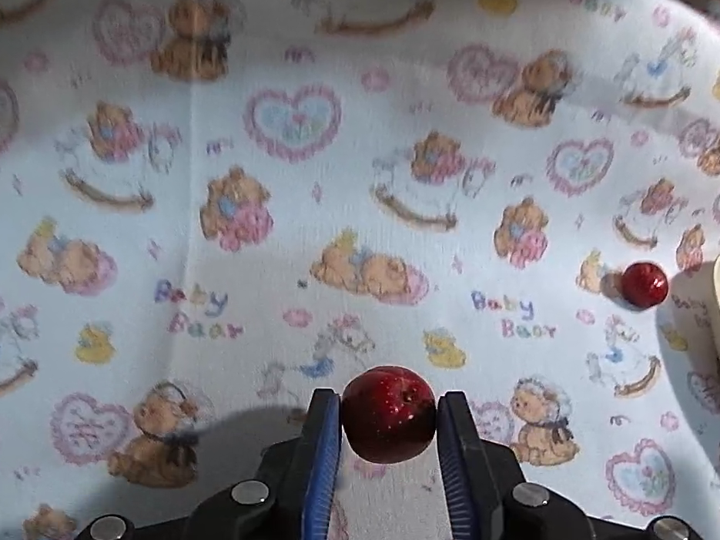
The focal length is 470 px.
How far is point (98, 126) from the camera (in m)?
0.151
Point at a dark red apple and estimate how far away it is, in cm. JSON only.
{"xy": [387, 412], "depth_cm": 11.8}
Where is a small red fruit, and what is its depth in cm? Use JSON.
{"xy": [644, 283], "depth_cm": 21.6}
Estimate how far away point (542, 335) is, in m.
0.196
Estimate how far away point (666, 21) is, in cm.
15.4
